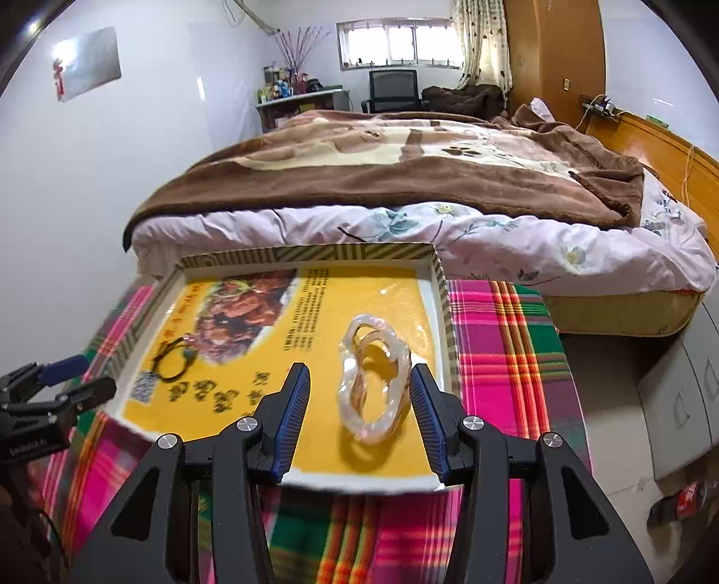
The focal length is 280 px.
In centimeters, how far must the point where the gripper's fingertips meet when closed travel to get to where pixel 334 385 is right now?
8.7

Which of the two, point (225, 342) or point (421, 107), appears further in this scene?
point (421, 107)

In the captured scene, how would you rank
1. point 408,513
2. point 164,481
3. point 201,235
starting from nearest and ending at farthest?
point 164,481, point 408,513, point 201,235

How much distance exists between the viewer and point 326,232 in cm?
50.5

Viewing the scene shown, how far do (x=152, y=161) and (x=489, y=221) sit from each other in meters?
1.673

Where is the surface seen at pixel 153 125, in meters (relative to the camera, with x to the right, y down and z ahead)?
(-1.168, -1.004, 1.003)

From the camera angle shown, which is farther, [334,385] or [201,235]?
[201,235]

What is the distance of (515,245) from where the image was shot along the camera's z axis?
0.427m

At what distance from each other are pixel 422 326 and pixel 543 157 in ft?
3.695

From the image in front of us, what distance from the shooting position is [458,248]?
0.453 meters

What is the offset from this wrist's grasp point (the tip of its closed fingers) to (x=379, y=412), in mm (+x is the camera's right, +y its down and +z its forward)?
(15, 45, 61)

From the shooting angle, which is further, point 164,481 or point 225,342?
point 225,342

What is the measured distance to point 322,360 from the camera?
0.741 feet

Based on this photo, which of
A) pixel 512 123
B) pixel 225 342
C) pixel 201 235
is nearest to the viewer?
pixel 225 342

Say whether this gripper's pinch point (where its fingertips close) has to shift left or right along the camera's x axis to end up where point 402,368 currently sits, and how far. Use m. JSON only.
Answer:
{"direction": "right", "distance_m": 0.027}

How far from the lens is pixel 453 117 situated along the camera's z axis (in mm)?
1376

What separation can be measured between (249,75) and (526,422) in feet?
9.042

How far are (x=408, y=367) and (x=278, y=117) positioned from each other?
268.3cm

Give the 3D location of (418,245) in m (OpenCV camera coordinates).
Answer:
(0.063, -0.058, 0.278)

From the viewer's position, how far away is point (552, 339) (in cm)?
21.5

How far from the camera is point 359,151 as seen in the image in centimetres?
81.8

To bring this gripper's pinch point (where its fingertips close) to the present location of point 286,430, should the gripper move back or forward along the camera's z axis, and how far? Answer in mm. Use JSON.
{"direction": "back", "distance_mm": 51}

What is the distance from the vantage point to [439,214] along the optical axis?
48.0cm

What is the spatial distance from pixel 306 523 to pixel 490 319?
0.232 meters

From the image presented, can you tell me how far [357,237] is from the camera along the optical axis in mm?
492

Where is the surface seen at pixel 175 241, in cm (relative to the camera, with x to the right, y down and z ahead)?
(-45.8, -15.0, 57.7)

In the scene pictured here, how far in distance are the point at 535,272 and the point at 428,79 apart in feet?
7.847
